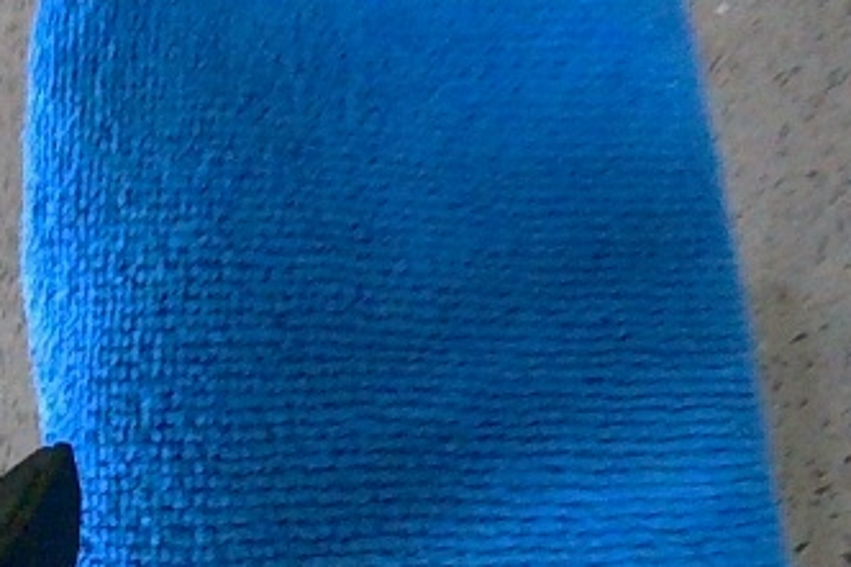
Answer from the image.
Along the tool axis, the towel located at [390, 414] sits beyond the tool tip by 3 cm.
